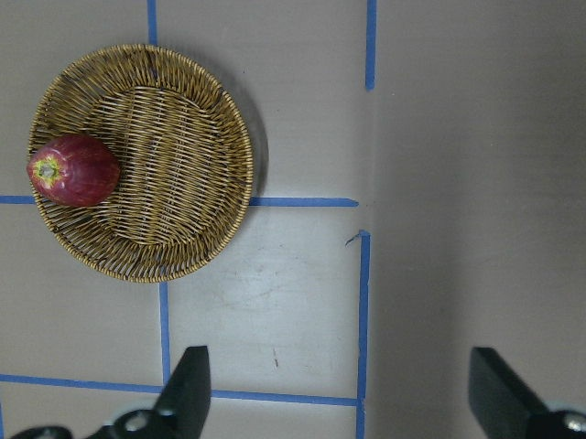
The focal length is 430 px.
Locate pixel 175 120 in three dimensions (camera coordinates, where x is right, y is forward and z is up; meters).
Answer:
(-0.139, 0.474, 0.109)

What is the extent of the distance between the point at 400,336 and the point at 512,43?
33.2 centimetres

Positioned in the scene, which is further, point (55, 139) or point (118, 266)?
point (118, 266)

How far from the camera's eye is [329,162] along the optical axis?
0.468 m

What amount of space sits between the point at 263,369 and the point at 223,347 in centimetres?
5.4

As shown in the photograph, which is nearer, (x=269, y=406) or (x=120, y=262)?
(x=120, y=262)

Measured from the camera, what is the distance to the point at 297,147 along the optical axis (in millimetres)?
469

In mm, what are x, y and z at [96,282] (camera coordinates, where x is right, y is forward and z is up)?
(-248, 520, -77)

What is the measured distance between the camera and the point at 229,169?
0.471 metres

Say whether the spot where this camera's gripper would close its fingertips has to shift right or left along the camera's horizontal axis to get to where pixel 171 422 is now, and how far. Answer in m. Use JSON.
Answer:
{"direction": "left", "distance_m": 0.043}

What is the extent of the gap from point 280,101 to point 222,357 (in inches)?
12.13

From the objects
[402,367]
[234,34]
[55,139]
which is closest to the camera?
[55,139]

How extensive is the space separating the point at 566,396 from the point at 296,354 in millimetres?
308

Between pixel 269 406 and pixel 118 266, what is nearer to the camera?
pixel 118 266

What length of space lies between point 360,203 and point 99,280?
32.7 centimetres

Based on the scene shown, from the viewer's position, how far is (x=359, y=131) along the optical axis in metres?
0.459

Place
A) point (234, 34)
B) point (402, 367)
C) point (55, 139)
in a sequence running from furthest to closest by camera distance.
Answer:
point (402, 367)
point (234, 34)
point (55, 139)

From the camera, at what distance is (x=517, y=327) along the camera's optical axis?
0.473 meters

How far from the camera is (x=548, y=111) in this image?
17.15 inches

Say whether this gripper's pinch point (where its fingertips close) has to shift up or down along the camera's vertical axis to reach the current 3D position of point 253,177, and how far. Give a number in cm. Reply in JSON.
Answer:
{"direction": "up", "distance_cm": 8.1}

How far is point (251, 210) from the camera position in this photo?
1.593 feet

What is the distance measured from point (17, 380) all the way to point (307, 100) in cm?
51.5

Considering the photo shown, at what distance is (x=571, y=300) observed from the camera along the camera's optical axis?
0.463 metres

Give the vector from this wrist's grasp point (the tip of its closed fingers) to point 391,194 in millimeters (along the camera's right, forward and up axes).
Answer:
(87, 307, 65)

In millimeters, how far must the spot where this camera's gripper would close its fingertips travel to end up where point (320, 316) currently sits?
345

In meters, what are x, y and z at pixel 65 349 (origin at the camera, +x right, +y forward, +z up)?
(-0.297, 0.539, -0.166)

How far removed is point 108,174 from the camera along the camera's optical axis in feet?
1.477
